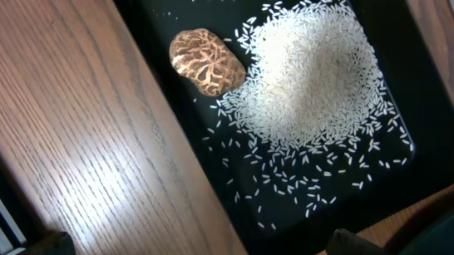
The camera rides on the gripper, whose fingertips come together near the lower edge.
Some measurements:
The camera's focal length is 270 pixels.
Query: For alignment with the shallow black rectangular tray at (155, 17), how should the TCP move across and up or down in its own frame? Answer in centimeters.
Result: left 3.8 cm, up 7.2 cm
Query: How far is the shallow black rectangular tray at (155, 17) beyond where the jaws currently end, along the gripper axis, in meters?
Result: approx. 0.183 m
